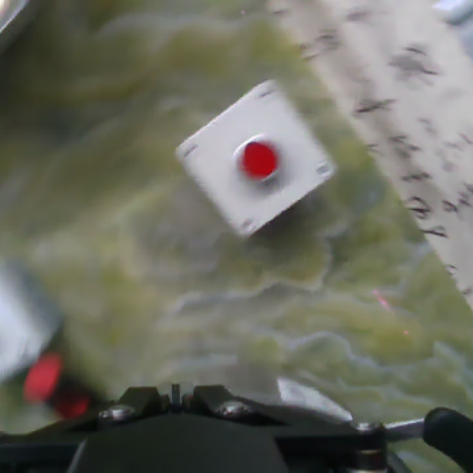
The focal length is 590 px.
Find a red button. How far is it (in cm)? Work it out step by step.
Position in the image: (259, 158)
Endpoints: (239, 160), (277, 160)
Size in pixels = 277 − 239 = 38 px
Actual size ≈ 2.3 cm
Distance from the camera = focal length × actual size ÷ size in pixels = 590 × 2.3 ÷ 38 = 35.7 cm
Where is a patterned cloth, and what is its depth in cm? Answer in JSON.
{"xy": [382, 50], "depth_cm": 43.4}
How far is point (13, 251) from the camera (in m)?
0.465
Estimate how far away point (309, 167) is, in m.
0.376
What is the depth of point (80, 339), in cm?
47.4
